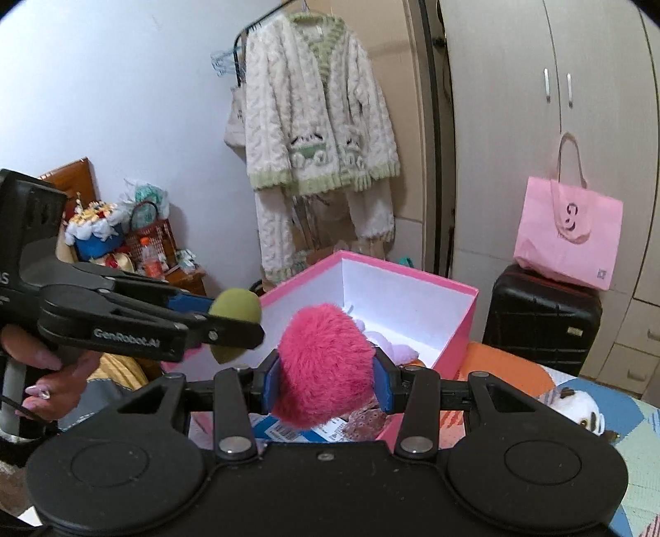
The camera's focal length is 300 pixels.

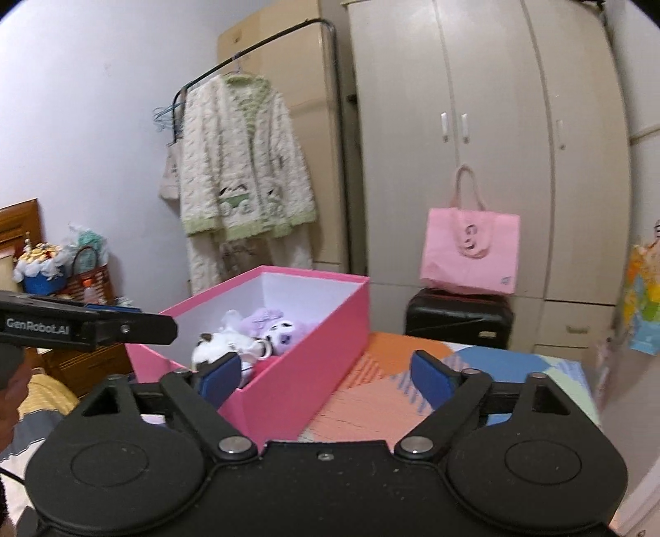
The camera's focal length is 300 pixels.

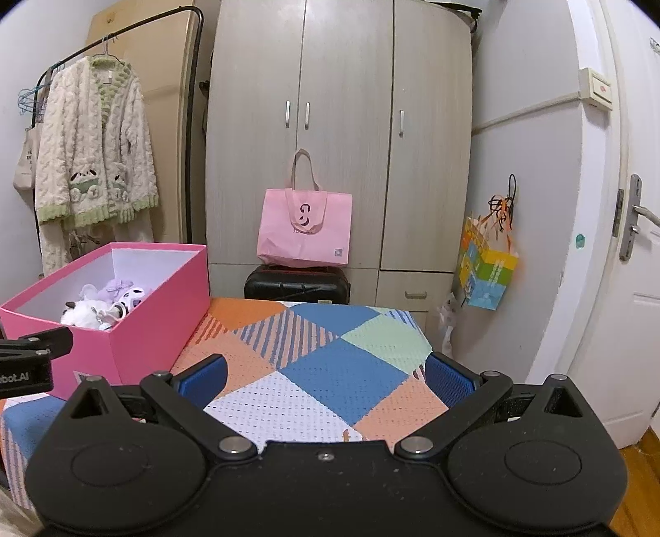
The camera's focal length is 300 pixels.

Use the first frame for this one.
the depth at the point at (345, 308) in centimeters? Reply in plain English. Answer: Approximately 48.2 centimetres.
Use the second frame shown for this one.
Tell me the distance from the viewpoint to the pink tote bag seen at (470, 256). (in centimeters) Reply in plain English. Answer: The camera is 90.0 centimetres from the pink tote bag seen at (470, 256).
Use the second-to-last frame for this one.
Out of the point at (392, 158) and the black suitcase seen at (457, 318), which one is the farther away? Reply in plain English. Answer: It would be the point at (392, 158).
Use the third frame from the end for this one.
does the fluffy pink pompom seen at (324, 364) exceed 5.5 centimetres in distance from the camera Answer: Yes
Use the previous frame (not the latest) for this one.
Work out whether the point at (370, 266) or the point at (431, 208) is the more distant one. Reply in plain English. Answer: It's the point at (370, 266).
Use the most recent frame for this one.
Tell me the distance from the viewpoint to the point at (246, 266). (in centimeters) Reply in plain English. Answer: 121.9 centimetres from the camera.
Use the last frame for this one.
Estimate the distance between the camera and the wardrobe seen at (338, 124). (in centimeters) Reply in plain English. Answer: 103.4 centimetres from the camera.
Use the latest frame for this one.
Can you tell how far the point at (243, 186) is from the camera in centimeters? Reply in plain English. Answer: Around 110.4 centimetres.
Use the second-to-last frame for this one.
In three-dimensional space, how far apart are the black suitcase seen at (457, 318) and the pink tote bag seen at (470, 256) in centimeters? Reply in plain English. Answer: About 20.1 centimetres apart.
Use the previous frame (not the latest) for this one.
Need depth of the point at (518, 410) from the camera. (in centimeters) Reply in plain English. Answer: The camera is 6.5 centimetres from the point at (518, 410).
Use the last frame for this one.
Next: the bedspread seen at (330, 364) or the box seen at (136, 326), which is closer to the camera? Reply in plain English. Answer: That's the box.
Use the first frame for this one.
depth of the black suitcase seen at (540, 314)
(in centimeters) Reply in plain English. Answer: The depth is 69.4 centimetres.
